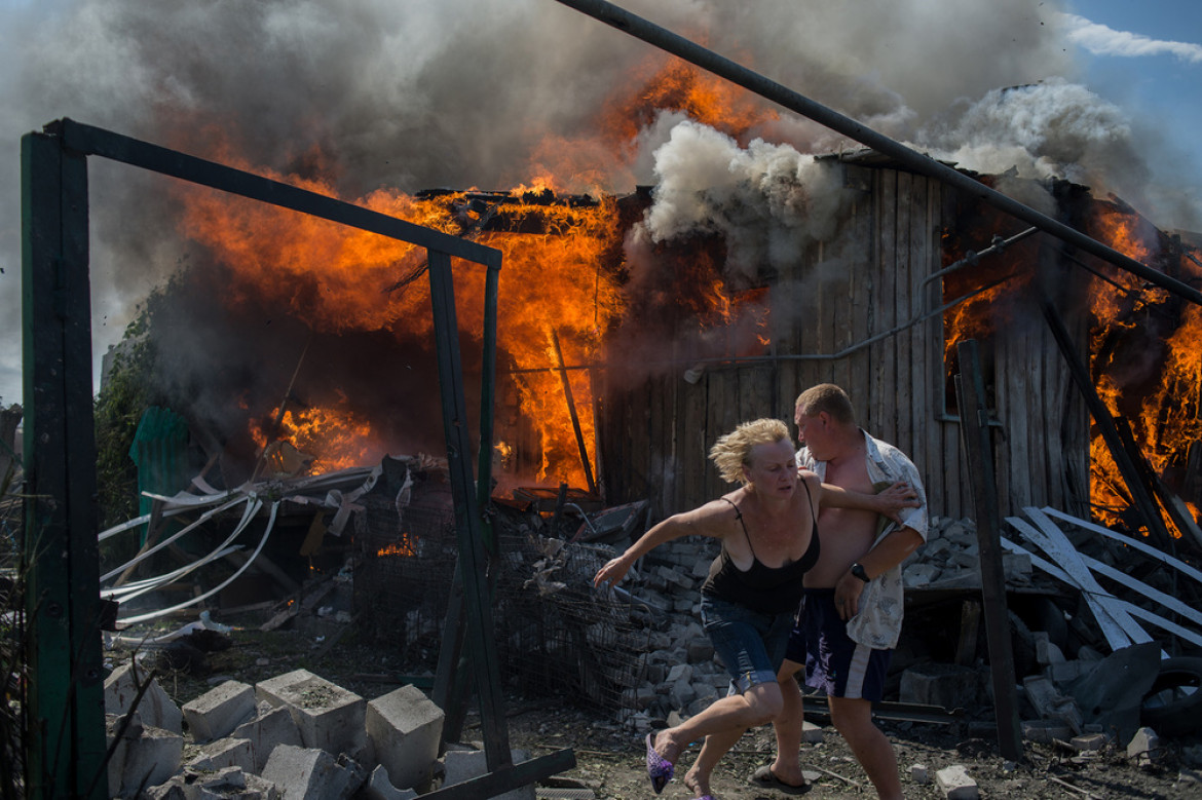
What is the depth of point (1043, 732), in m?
5.75
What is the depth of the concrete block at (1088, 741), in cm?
552.7
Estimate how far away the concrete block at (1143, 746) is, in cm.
537.9
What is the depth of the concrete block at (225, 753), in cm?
389.8
